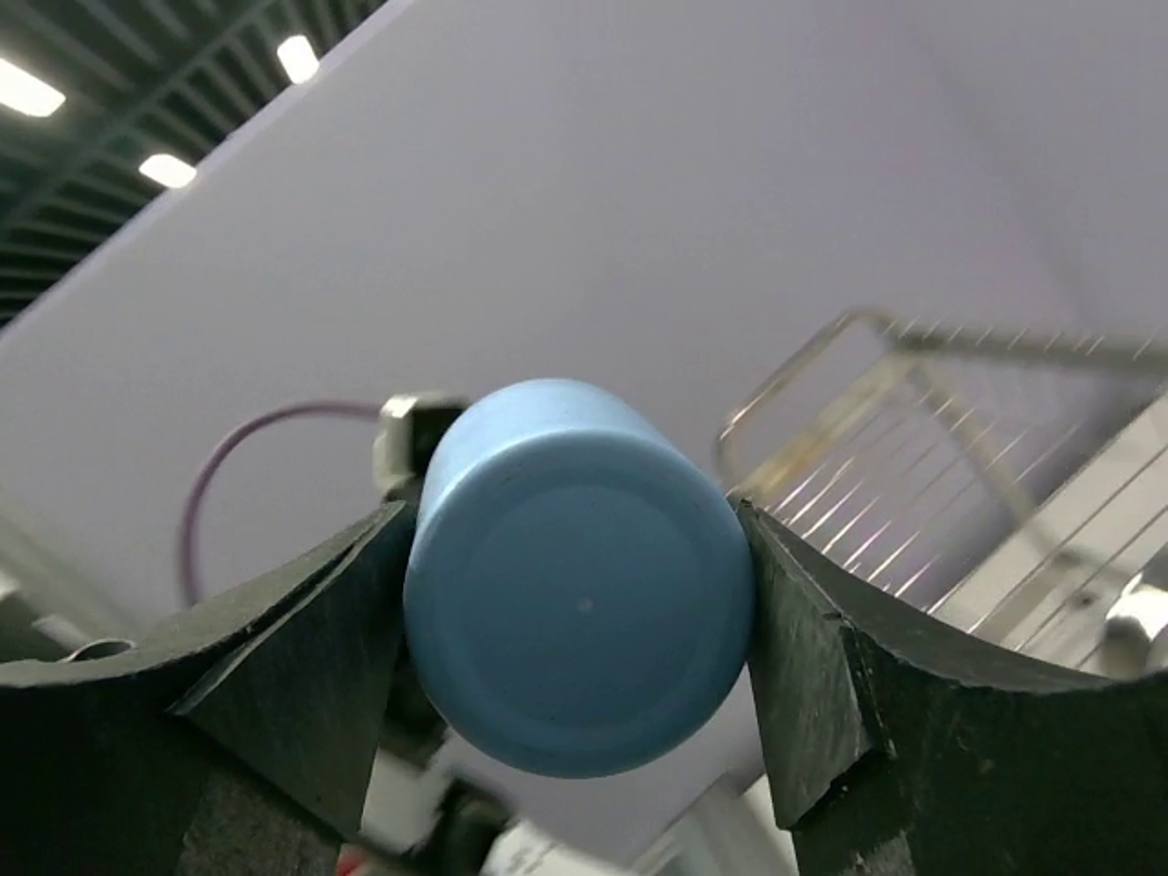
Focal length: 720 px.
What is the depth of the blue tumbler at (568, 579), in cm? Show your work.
Physical size ≈ 5.6 cm
Endpoints: (413, 552), (752, 612)
Apparent size = sqrt((752 - 413)^2 + (612 - 552)^2) = 344 px
Distance from the camera = focal length * physical size / apparent size = 720 * 5.6 / 344 = 11.7 cm
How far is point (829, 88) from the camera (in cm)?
76.3
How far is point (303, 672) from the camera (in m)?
0.091
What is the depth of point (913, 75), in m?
0.781
